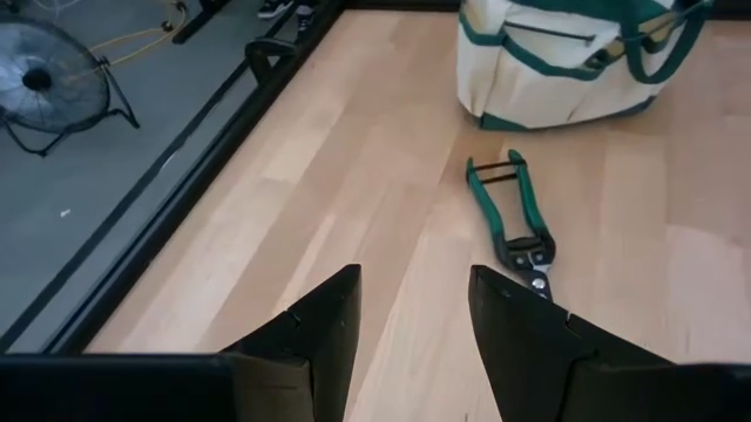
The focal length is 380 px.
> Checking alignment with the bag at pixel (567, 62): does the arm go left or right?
right
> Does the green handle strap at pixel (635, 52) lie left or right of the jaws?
right
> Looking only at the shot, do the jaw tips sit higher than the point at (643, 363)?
yes
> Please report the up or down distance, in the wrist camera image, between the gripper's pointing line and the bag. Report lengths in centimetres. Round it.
7cm up
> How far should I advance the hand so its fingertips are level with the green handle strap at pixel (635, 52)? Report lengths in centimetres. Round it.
21cm
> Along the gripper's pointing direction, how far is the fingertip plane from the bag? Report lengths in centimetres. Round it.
23cm
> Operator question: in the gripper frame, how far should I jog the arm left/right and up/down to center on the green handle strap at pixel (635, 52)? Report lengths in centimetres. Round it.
18cm right, 7cm up
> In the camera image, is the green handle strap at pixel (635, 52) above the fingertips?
yes
